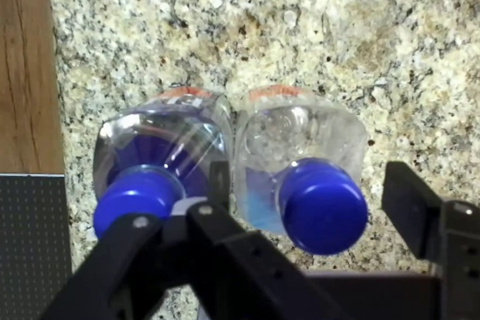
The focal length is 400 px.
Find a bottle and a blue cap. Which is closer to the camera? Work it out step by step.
Bottle: at (301, 136), depth ≈ 17.2 cm
Blue cap: at (320, 198), depth ≈ 13.6 cm
Depths: 13.6 < 17.2
Answer: blue cap
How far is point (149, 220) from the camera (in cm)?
11.7
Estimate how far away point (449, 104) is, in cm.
31.1
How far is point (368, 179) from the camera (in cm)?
32.5
